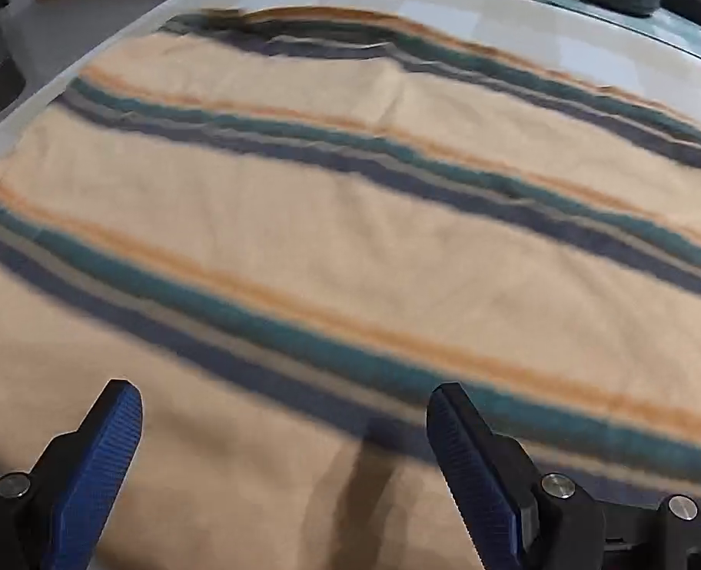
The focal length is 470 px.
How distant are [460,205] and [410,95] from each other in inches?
3.42

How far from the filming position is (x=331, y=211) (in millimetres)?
192

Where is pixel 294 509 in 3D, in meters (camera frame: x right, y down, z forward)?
(-0.014, 0.064, 0.124)

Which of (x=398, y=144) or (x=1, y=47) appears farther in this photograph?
(x=1, y=47)

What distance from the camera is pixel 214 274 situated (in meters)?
0.17

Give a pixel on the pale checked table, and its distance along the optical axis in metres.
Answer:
(609, 34), 0.335 metres

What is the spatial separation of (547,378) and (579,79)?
23.0 cm

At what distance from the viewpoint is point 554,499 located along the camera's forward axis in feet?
0.24

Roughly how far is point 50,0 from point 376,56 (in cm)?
292.2

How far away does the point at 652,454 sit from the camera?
5.24 inches

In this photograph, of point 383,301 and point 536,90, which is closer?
point 383,301

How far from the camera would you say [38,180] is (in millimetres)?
199

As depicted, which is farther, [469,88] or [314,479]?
[469,88]

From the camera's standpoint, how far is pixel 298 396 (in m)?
0.14

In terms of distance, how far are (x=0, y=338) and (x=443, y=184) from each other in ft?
0.65

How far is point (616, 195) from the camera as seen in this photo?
0.679ft

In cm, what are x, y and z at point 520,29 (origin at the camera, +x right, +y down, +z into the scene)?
(14.1, -19.6, 31.5)

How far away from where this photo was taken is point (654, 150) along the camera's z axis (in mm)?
233
